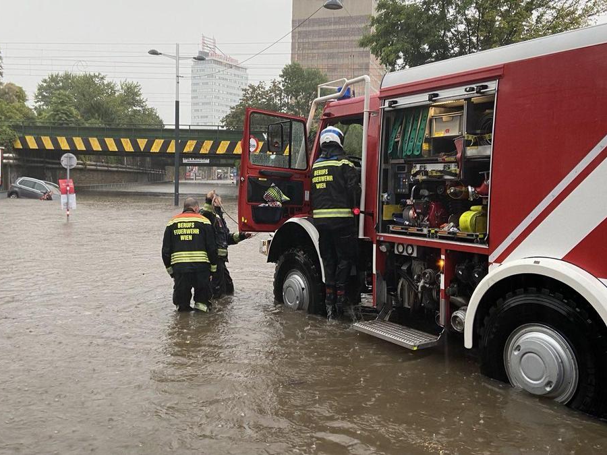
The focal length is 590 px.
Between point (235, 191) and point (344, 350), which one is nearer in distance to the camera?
point (344, 350)

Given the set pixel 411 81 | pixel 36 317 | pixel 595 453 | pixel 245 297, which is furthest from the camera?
pixel 245 297

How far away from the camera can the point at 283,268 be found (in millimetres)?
7356

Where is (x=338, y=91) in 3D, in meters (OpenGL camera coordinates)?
(0.41, 1.60, -6.96)

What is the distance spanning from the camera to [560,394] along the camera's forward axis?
13.7 ft

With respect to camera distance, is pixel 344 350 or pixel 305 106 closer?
pixel 344 350

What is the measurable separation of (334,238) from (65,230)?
12177mm

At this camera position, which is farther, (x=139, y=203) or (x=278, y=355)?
(x=139, y=203)

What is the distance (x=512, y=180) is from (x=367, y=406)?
6.50 feet

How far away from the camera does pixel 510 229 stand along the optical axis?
14.5ft

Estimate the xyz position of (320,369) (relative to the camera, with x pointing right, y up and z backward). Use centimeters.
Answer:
(14, -124, -520)

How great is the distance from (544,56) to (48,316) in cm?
587

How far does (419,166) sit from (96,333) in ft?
12.4

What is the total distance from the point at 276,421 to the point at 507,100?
9.50 feet

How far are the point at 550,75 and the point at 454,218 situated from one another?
1.48m

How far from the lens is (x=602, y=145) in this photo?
389 centimetres

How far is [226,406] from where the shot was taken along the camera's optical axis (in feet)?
14.2

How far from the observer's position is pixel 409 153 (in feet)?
18.5

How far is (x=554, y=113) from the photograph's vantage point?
13.7 ft

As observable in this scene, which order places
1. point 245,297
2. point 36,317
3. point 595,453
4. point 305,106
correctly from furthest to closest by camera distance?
point 305,106
point 245,297
point 36,317
point 595,453

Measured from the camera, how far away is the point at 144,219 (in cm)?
2101

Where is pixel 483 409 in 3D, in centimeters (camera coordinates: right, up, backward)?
(129, -130, -428)

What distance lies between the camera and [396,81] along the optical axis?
5.57m
